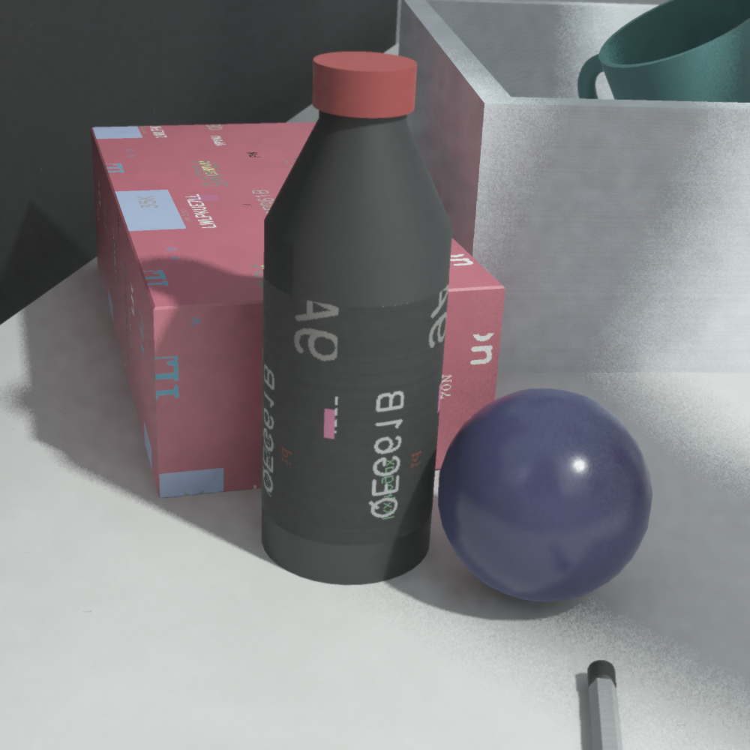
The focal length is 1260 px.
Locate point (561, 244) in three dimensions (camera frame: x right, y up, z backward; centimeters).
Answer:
(8.0, 5.6, -54.0)

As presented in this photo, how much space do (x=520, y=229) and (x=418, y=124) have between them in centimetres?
19.2

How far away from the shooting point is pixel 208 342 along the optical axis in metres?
0.429

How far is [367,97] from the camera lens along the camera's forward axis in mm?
354

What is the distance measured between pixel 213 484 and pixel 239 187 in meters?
0.156

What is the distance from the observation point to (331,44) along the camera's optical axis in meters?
1.258

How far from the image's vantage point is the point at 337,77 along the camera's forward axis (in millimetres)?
354

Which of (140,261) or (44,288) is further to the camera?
(44,288)

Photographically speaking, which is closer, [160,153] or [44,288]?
[160,153]

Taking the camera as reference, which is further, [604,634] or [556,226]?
[556,226]

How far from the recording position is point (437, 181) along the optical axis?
0.635 metres

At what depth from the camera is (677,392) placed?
21.71 inches

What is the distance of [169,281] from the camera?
44.1 centimetres

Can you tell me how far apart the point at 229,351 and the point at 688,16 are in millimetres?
363

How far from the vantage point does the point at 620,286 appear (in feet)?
1.806

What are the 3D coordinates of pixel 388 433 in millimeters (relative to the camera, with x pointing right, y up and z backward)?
(4, -18, -385)

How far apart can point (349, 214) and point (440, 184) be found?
27.4 centimetres
